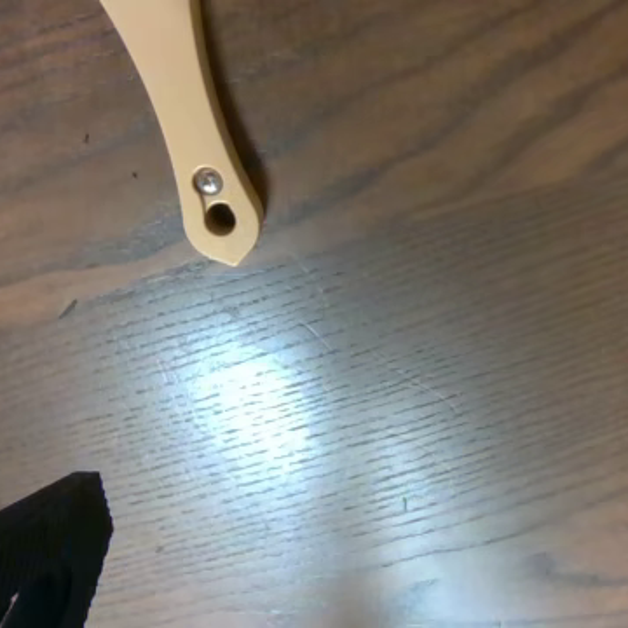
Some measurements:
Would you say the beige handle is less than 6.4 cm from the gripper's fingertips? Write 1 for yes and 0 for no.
0
